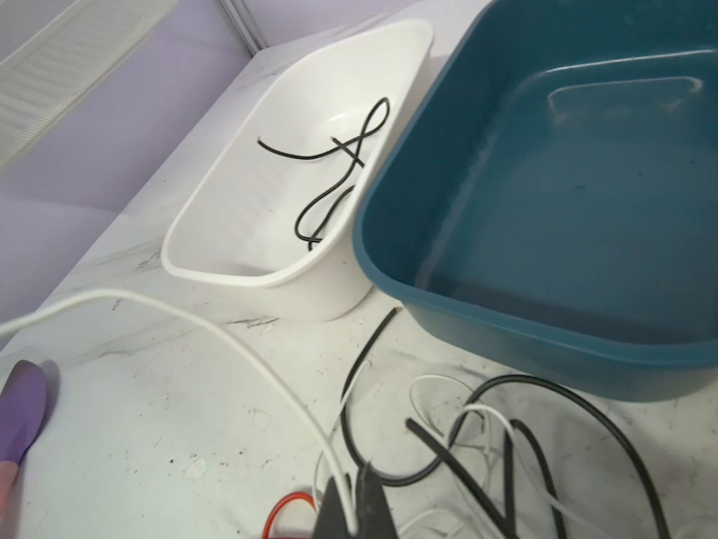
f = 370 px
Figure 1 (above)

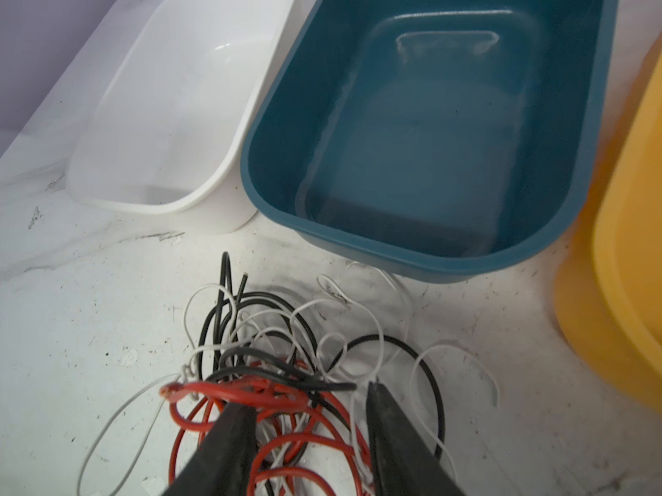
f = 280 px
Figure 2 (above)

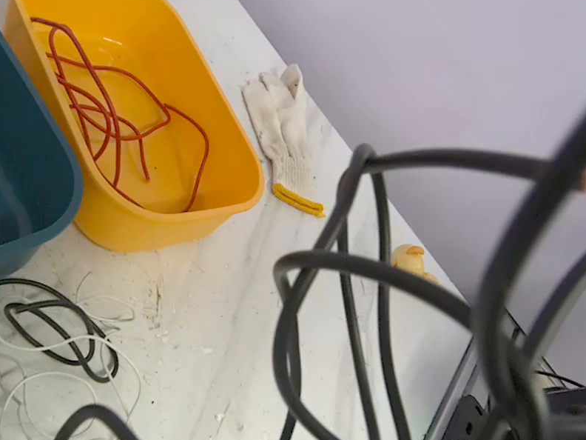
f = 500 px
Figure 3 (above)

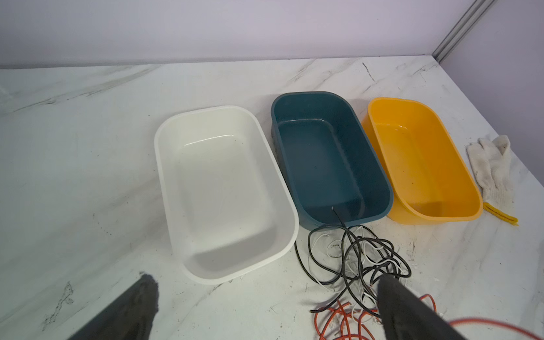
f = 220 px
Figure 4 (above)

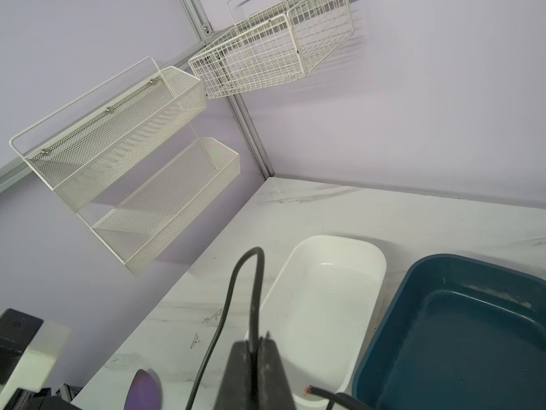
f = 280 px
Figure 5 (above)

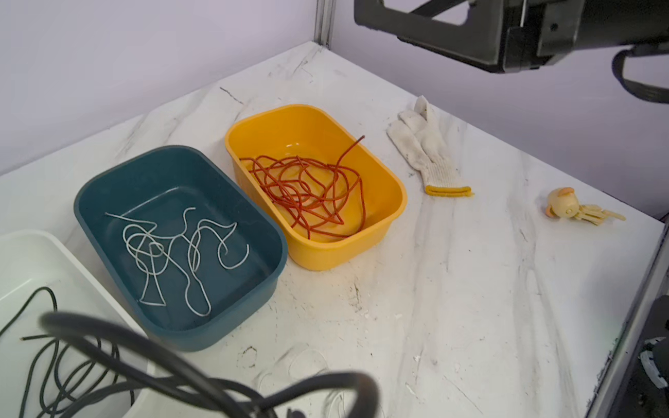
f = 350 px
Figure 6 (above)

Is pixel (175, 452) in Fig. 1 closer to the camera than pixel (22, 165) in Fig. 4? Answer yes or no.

yes

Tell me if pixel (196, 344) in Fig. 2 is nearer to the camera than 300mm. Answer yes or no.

yes

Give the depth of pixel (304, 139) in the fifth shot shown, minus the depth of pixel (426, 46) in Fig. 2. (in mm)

498mm

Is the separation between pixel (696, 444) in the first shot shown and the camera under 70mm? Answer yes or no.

no

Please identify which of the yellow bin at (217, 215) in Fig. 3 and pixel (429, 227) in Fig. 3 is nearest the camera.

the yellow bin at (217, 215) in Fig. 3

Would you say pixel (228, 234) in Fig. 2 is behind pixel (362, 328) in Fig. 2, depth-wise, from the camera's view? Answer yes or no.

yes

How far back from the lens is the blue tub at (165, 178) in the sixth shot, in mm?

452mm

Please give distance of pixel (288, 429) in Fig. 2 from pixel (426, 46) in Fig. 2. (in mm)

288mm

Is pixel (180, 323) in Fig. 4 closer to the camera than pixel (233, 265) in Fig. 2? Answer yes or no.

no

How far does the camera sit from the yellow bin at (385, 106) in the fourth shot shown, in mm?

471mm

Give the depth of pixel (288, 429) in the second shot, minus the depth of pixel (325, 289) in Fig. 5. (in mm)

-352mm

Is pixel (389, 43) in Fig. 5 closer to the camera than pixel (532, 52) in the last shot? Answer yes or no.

no

